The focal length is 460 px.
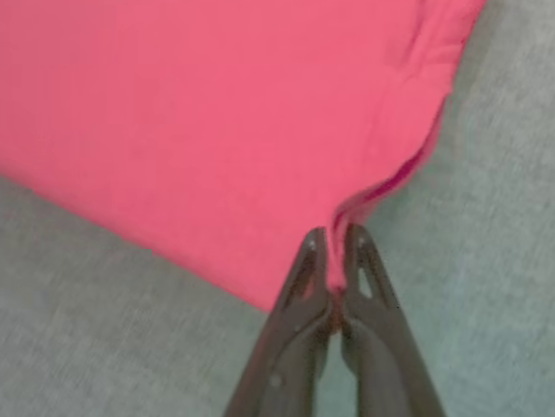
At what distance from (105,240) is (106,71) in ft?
0.206

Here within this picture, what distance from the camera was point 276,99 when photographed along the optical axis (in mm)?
162

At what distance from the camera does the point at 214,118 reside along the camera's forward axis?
0.534ft

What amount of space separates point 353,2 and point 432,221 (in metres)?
0.088

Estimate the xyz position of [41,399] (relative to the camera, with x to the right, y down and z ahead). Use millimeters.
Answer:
(-85, 69, 175)

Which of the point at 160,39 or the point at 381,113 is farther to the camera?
the point at 160,39

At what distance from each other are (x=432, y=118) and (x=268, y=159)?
57 millimetres

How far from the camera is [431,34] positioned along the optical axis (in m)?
0.163

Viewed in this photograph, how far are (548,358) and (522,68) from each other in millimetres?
113

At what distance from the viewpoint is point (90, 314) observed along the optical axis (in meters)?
0.178

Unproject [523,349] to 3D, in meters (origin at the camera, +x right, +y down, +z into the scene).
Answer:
(0.085, 0.049, 0.149)

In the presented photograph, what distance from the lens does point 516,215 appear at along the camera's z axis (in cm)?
16.0

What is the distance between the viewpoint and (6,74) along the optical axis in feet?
0.595

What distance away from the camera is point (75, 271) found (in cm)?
18.2

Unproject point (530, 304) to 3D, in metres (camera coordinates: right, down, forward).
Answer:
(0.089, 0.034, 0.152)

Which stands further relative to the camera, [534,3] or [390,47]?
[534,3]

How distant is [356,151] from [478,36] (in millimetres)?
85

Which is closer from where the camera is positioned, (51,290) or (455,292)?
(455,292)

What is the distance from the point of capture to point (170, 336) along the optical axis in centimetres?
17.1

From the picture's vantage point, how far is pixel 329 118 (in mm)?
156

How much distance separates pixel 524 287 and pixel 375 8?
0.382ft
